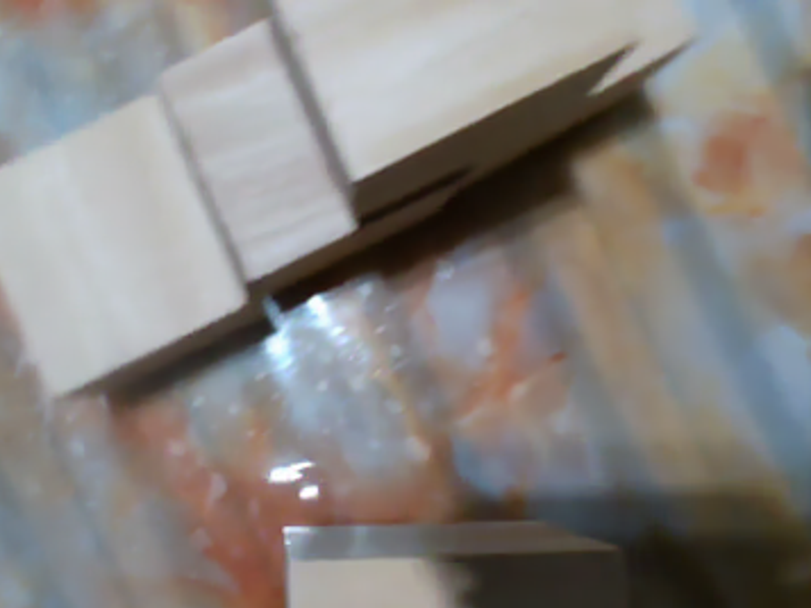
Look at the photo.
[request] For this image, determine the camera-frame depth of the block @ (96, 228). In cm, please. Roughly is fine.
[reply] The z-distance from the camera to the block @ (96, 228) is 27 centimetres.
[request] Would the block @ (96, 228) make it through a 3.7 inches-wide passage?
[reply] Yep
